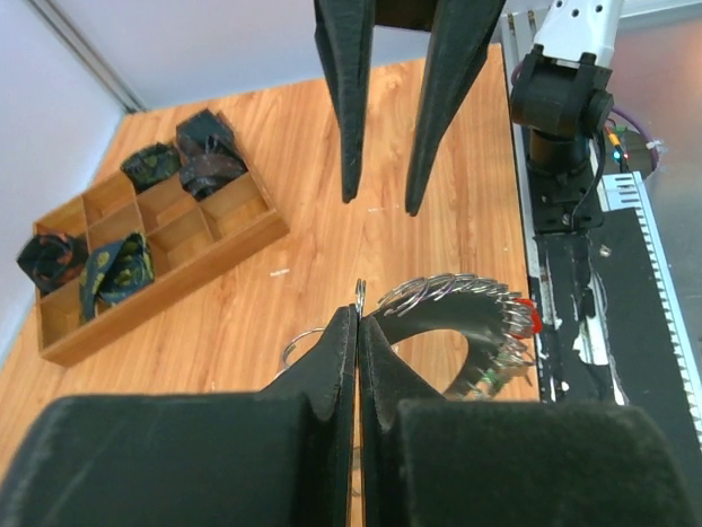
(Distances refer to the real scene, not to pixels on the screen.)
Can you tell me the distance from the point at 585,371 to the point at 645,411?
5.5 centimetres

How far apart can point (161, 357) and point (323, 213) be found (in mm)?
273

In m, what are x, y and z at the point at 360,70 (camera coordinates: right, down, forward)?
(0.003, -0.057, 0.131)

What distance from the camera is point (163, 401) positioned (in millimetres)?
34

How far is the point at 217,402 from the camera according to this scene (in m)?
0.035

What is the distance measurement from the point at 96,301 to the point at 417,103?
0.515 m

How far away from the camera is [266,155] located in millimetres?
686

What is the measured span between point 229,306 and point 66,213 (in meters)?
0.352

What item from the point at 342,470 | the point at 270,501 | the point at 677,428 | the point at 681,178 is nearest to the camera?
the point at 270,501

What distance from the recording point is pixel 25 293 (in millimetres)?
687

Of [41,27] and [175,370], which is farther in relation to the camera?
[41,27]

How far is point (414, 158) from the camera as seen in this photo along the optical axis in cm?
14.0

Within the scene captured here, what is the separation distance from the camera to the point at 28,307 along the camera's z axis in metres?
0.678

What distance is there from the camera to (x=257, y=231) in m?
0.564

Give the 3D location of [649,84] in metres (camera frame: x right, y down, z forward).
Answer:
(0.377, -0.227, 0.544)

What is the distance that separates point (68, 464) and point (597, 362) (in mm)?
453

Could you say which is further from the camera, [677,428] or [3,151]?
[3,151]

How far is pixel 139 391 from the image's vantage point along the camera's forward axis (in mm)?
535

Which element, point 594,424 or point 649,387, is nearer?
point 594,424

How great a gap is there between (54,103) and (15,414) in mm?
512

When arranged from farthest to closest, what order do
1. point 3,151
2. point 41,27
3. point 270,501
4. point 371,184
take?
1. point 41,27
2. point 3,151
3. point 371,184
4. point 270,501

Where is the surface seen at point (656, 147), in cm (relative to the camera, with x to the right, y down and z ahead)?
(35.1, -13.4, 49.5)

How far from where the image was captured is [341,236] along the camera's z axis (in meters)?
0.565
